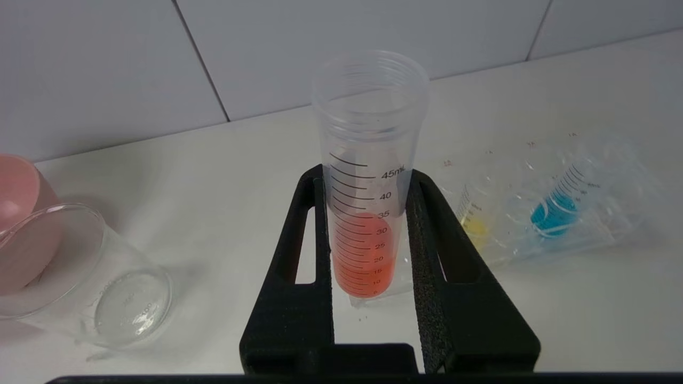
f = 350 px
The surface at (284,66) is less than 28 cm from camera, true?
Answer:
No.
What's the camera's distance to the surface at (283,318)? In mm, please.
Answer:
72 mm.
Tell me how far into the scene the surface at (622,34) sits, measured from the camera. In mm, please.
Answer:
466 mm.
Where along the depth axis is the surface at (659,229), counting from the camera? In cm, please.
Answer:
31.3 cm.
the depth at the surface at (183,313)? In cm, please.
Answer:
30.4 cm.
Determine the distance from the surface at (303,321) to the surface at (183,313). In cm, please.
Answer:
27.9 cm.
